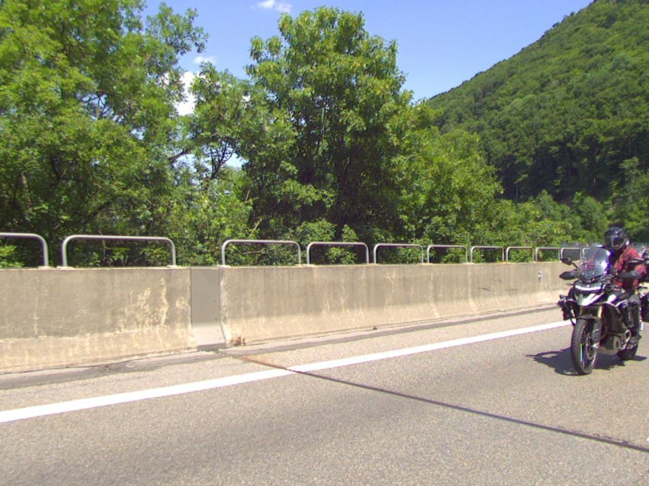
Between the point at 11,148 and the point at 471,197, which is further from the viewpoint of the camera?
the point at 471,197

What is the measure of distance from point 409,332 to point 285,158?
10.2m

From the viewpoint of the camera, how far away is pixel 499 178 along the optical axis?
29.7 meters

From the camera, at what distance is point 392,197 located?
2237cm

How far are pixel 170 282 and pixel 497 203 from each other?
864 inches

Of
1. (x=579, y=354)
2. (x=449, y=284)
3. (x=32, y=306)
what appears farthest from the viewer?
(x=449, y=284)

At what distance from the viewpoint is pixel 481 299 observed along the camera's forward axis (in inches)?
580

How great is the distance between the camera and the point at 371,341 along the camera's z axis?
978cm

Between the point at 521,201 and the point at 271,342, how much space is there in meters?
21.4

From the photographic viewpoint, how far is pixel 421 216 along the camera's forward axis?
23102 mm

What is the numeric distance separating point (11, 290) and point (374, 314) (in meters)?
6.66

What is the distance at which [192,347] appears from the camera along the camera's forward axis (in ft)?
27.8

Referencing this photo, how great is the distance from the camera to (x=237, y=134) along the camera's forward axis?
18.6m

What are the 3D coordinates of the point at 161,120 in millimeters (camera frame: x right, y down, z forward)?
(-4814, -3468, 17513)

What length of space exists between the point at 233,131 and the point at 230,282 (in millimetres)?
8019

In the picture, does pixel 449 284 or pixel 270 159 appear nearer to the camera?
pixel 449 284

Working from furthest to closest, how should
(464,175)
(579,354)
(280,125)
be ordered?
(464,175)
(280,125)
(579,354)

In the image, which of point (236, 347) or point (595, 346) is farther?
point (236, 347)

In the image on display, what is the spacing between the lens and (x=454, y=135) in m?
28.3

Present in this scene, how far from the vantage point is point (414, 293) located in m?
12.7

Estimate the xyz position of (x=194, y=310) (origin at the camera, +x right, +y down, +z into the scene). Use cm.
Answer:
(-189, 96, 867)

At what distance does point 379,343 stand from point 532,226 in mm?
24546

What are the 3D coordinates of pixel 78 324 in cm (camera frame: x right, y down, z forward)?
(-309, 100, 738)
